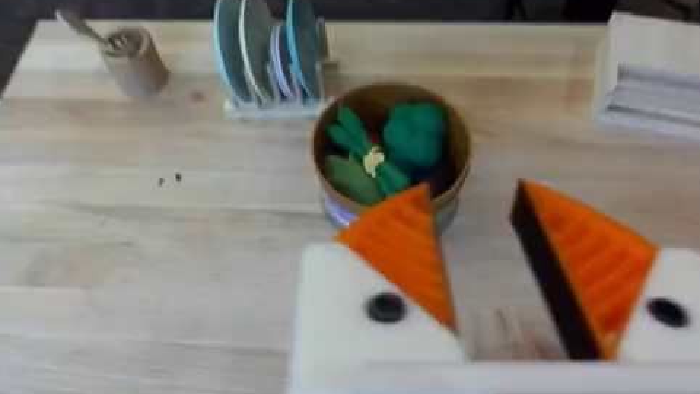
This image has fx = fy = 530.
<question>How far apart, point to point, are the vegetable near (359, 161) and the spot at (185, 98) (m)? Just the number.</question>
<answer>0.258</answer>
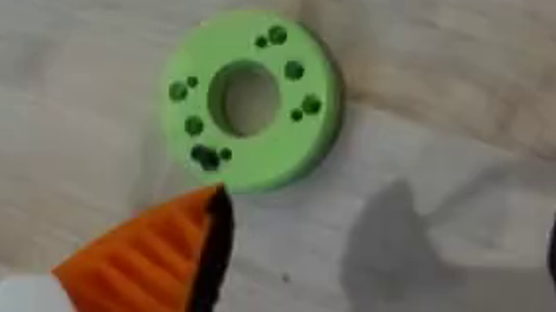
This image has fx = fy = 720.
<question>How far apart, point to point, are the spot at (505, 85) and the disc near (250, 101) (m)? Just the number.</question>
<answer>0.129</answer>
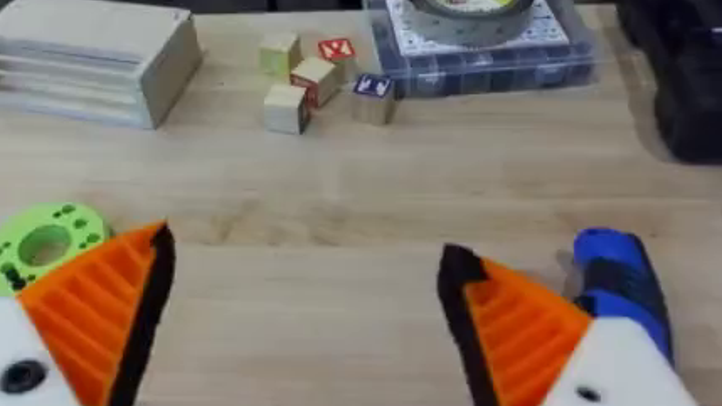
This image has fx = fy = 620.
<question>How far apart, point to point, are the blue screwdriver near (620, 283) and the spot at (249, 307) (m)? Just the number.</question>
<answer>0.232</answer>
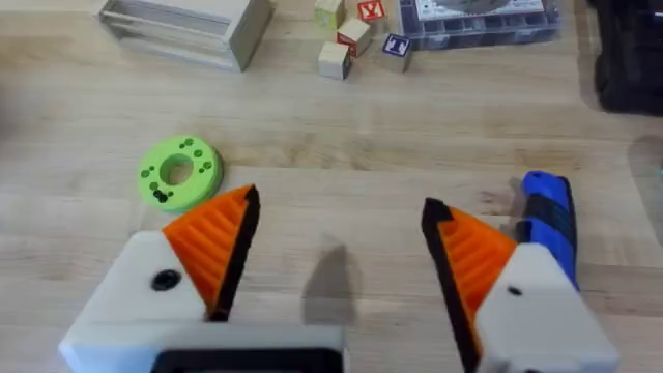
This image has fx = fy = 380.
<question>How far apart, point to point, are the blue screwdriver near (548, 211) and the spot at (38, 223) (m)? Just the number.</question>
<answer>0.532</answer>
